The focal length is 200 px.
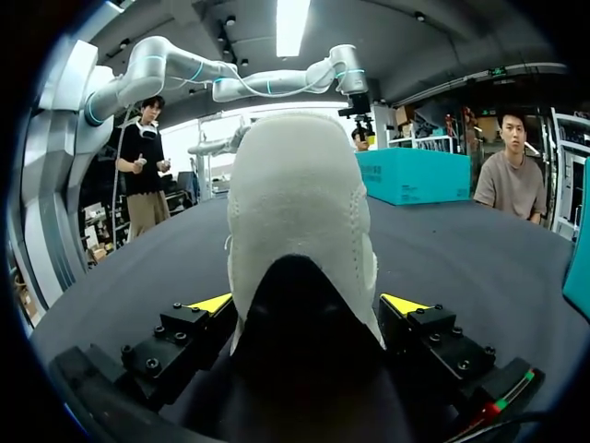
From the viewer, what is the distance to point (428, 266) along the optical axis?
0.169 m

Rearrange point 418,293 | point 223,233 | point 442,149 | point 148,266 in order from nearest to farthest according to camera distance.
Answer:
1. point 418,293
2. point 148,266
3. point 223,233
4. point 442,149

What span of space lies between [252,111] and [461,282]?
5.201 meters

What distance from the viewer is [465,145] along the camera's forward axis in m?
2.229

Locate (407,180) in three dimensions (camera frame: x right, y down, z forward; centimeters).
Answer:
(23.1, -11.0, 40.5)

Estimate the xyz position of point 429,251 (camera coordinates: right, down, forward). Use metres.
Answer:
(0.142, 0.029, 0.197)

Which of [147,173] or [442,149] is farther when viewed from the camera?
[442,149]

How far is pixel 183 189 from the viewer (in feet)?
6.519

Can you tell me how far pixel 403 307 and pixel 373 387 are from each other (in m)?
0.043

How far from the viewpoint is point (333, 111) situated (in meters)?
4.383

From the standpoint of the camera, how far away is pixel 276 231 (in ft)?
0.187

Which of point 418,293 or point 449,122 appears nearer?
point 418,293

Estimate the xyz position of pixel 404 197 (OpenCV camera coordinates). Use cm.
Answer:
(22.5, -6.9, 41.7)

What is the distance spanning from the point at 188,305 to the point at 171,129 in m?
5.911

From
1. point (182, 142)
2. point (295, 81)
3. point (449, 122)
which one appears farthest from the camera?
point (182, 142)

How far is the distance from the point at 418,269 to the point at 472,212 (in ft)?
1.074

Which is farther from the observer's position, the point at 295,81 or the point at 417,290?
the point at 295,81

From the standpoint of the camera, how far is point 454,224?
0.272 m

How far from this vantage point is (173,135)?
3896 mm

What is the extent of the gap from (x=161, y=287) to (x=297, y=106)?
201.71 inches

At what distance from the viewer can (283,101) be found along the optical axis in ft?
13.498

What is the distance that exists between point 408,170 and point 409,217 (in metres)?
0.138

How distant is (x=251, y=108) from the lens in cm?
406.4
